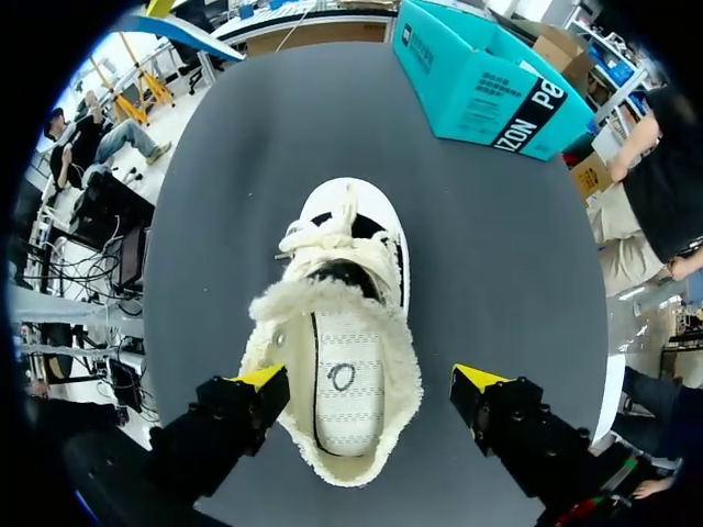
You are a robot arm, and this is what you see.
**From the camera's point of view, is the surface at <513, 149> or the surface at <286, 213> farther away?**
surface at <513, 149>

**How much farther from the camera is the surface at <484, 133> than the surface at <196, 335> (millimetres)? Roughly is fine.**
41

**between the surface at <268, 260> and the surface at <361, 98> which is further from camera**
surface at <361, 98>

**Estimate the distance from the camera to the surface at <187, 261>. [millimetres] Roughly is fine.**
204

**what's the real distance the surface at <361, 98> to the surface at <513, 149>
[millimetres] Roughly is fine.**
244

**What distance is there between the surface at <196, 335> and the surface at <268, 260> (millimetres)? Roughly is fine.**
117

